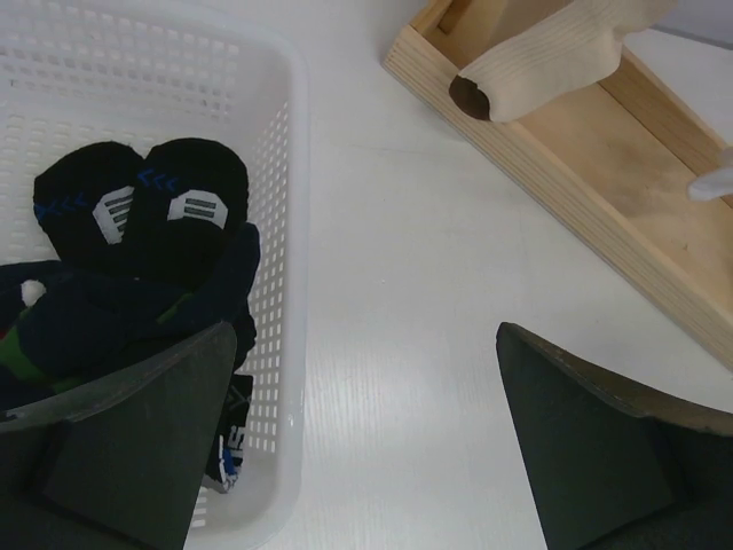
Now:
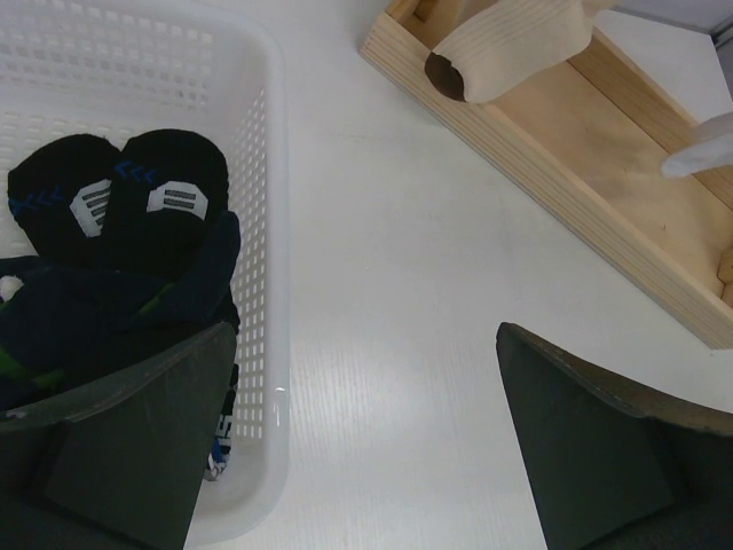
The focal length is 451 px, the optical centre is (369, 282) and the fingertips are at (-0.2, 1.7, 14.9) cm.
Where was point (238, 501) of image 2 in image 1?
[250, 515]
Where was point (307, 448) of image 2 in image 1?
[318, 462]
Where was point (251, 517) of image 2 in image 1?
[262, 532]
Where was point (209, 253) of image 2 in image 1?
[228, 265]
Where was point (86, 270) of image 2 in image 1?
[106, 277]
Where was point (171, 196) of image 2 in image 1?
[191, 205]
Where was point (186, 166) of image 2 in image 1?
[207, 175]
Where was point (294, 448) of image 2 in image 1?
[306, 462]
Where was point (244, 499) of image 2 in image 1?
[256, 513]
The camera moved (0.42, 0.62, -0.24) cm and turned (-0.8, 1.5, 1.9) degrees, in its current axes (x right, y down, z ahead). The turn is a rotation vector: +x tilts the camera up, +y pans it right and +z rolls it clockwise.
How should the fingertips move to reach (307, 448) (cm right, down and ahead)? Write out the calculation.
Match in image 1: (318, 462)
Lens distortion: small
Without the rotation = (318, 462) rotated by (0.8, -1.5, -1.9) degrees = (312, 457)
Disparity in y = 457 - 448 = 9 px, too small to triangulate
Estimated depth: about 36.5 cm
Right of the camera = (x - centre x) * depth / focal length = (307 - 369) * 36.5 / 451 = -5.0 cm
Down from the camera = (y - centre y) * depth / focal length = (448 - 282) * 36.5 / 451 = 13.4 cm
From the fingertips = (right, down, depth) - fingertips = (-5.0, 13.4, 36.5) - (-0.2, 1.7, 14.9) = (-4.8, 11.7, 21.6) cm
Is that point where the fingertips would close? no
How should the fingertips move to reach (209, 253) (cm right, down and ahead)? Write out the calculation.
Match in image 1: (228, 265)
Lens distortion: small
Without the rotation = (228, 265) rotated by (0.8, -1.5, -1.9) degrees = (214, 263)
Disparity in y = 263 - 253 = 10 px
Pixels from centre = 263 - 282 = -19 px
Depth = (focal length * move down - pixels from centre * move ahead) / disparity = (451 * 0.62 - (-19) * (-0.24)) / 10 = (279.62 - 4.56) / 10 = 275.06 / 10 = 27.5 cm
Right of the camera = (x - centre x) * depth / focal length = (209 - 369) * 27.5 / 451 = -9.8 cm
Down from the camera = (y - centre y) * depth / focal length = (253 - 282) * 27.5 / 451 = -1.8 cm
From the fingertips = (right, down, depth) - fingertips = (-9.8, -1.8, 27.5) - (-0.2, 1.7, 14.9) = (-9.6, -3.5, 12.6) cm
Is that point where the fingertips would close? no
